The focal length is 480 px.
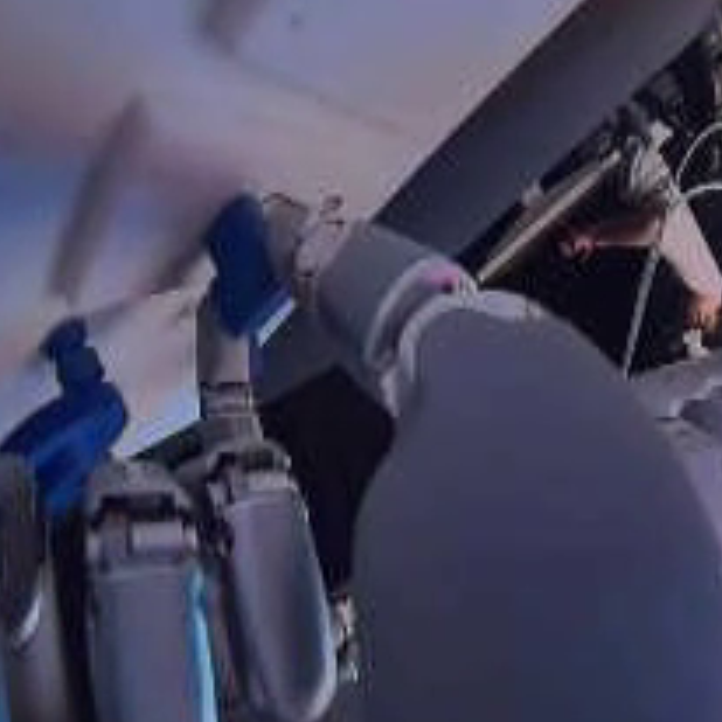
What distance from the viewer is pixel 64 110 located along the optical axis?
0.233 ft

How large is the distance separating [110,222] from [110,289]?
0.88 inches

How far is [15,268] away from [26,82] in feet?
0.135

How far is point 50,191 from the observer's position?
0.269 feet

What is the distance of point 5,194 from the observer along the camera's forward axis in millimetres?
73

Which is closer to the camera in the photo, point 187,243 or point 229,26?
point 229,26

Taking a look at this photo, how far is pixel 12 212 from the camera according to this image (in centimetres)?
7.7

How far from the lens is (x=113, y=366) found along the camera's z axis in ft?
0.535

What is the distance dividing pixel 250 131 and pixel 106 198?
38 mm

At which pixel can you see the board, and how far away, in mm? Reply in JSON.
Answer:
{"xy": [33, 36], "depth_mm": 56}

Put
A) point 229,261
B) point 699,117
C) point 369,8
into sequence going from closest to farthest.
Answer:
point 369,8
point 229,261
point 699,117

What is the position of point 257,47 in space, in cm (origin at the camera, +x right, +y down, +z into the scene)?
(-2.0, -5.1, 8.6)

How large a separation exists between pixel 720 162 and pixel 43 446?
88.0 cm

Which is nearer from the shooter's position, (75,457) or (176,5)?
(176,5)

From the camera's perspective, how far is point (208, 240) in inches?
5.19

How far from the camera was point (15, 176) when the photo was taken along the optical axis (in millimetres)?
73

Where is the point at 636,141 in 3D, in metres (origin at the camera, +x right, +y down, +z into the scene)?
(0.761, -0.497, 1.148)

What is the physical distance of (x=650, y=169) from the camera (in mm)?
1215
